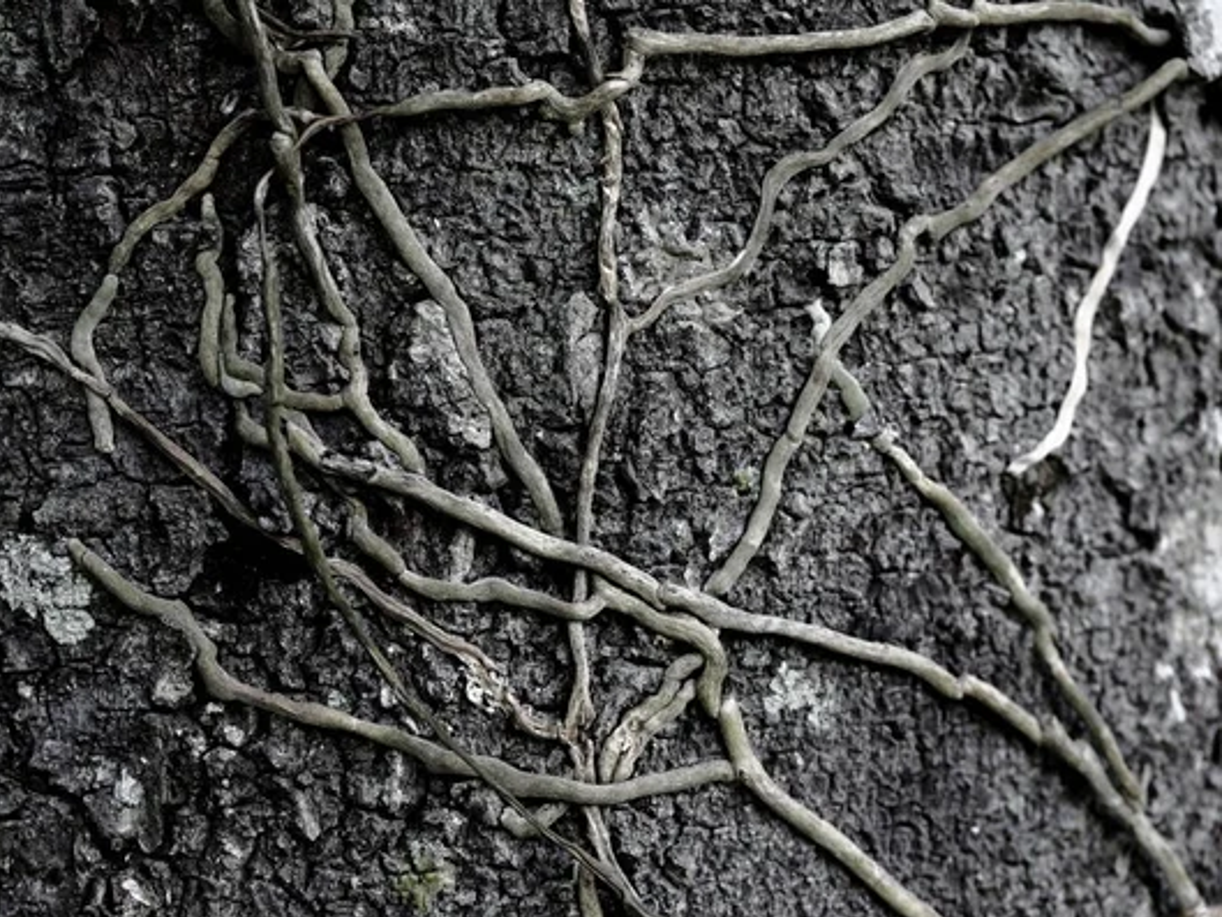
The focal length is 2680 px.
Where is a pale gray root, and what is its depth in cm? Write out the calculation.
Location: (895, 280)
Edges: (705, 585), (1176, 58)
Span in pixels = √((1176 − 705)² + (585 − 58)²) = 707 px
Real span ≈ 16.4 cm
Depth = focal length × real span ÷ span in pixels = 2680 × 16.4 ÷ 707 = 62.2 cm
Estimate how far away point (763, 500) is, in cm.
61.1
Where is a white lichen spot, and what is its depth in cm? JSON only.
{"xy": [26, 580], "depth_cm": 60.1}
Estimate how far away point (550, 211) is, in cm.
60.1
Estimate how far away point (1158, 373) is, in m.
0.67
